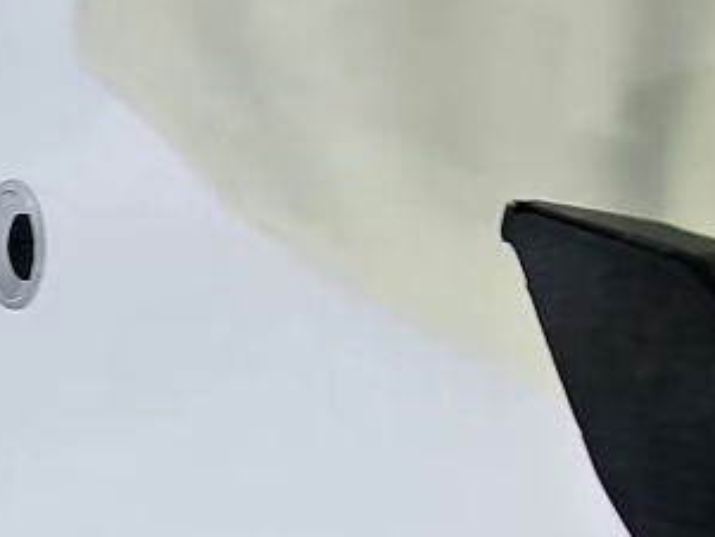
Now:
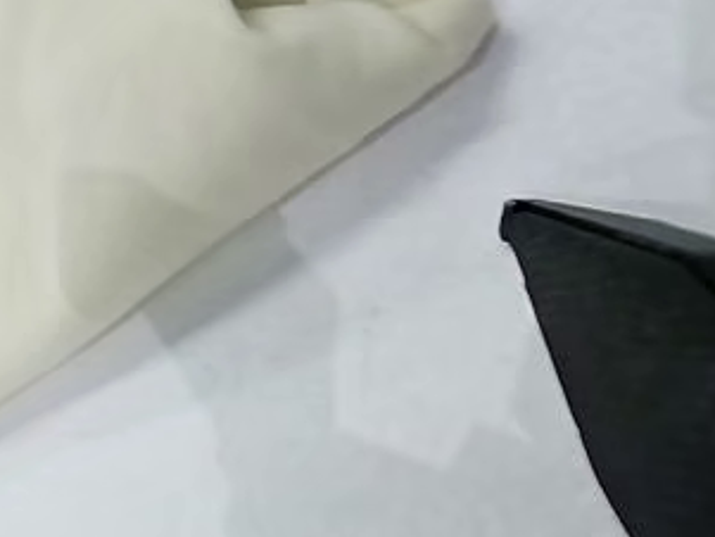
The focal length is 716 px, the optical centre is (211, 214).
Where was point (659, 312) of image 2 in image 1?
on the gripper
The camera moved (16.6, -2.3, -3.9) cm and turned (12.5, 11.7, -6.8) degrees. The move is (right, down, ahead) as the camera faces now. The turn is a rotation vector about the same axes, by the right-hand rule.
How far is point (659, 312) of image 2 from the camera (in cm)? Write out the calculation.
Same point in image 1: it moves with the camera, so can't triangulate
Estimated depth ≈ 6.9 cm
